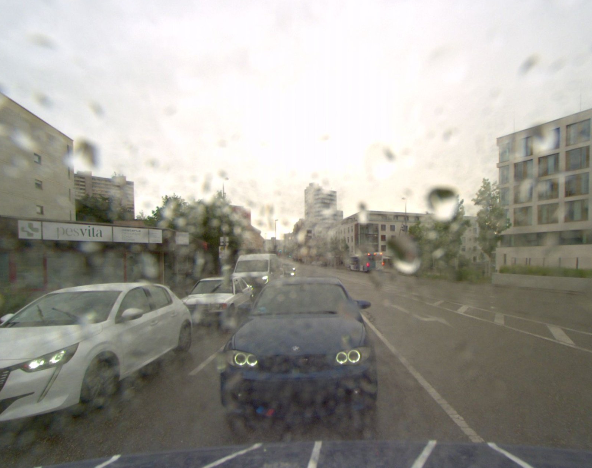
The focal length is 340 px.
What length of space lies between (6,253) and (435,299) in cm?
2063

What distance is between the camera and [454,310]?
11473 mm

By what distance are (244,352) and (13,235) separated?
1685cm

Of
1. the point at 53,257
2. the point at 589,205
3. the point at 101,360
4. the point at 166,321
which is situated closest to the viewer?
the point at 101,360

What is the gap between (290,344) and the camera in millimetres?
3620

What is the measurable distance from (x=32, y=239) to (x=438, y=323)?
17.4m

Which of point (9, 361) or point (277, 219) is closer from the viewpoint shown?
point (9, 361)

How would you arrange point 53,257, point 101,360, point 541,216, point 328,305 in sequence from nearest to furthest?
point 101,360, point 328,305, point 53,257, point 541,216

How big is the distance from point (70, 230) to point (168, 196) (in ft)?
101

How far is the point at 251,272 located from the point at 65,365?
556 inches

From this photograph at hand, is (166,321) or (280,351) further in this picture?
(166,321)

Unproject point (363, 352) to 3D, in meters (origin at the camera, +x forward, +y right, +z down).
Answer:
(3.53, 0.75, 1.29)

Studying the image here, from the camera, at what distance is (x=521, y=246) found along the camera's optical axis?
4654 centimetres

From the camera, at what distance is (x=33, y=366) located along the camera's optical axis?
11.5 feet

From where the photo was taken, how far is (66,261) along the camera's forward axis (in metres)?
18.1

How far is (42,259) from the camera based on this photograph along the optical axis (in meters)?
17.3

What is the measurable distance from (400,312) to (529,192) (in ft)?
154

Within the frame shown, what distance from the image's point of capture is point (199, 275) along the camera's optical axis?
41162 mm

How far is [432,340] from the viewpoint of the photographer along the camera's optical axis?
701 cm

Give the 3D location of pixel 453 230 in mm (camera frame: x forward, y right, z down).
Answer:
(28870, 13977, -210)

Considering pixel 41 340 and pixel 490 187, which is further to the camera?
pixel 490 187

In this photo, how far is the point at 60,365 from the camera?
11.9 ft

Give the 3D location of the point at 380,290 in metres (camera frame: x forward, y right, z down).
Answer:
(20.80, 5.45, 3.61)
